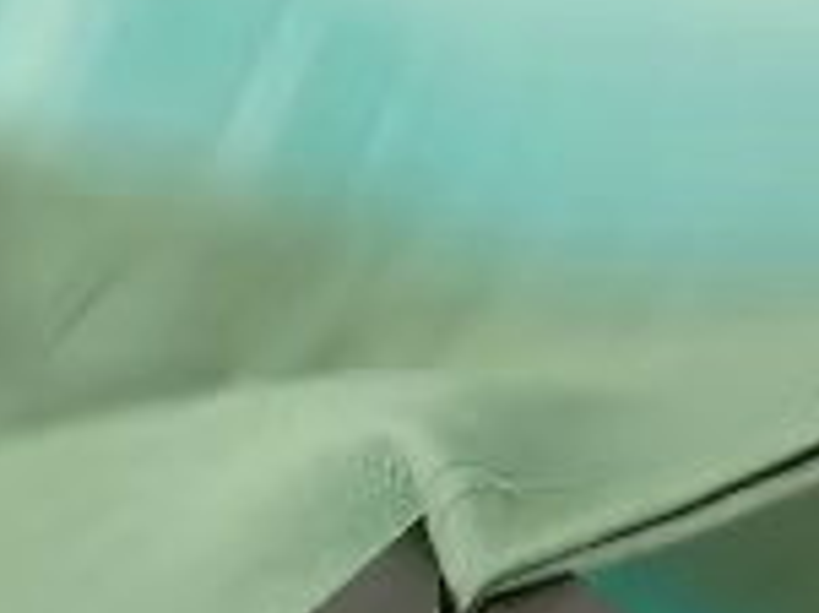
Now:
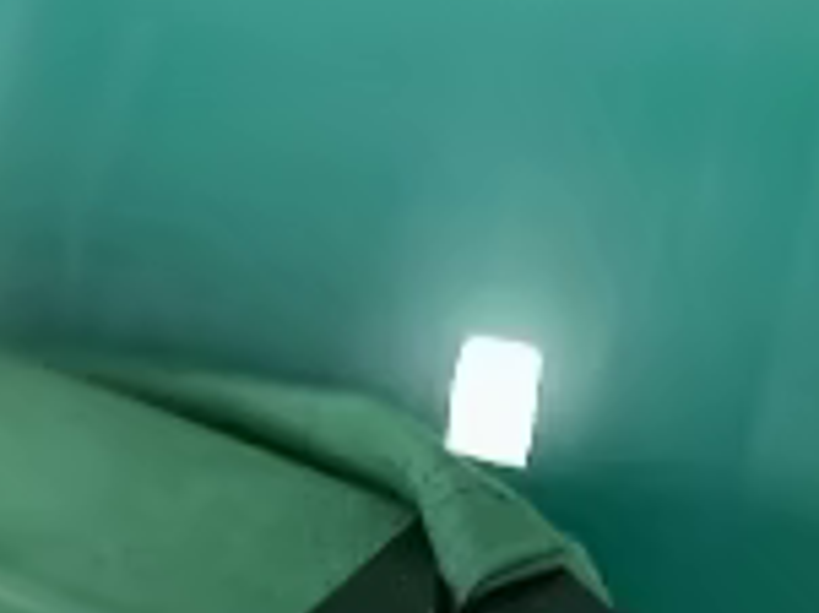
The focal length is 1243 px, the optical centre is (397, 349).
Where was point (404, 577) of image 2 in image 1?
on the gripper
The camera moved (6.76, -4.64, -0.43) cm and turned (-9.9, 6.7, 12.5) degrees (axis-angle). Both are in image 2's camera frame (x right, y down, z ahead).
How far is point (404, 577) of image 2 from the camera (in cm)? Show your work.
Same point in image 1: it moves with the camera, so can't triangulate
Depth ≈ 14.1 cm
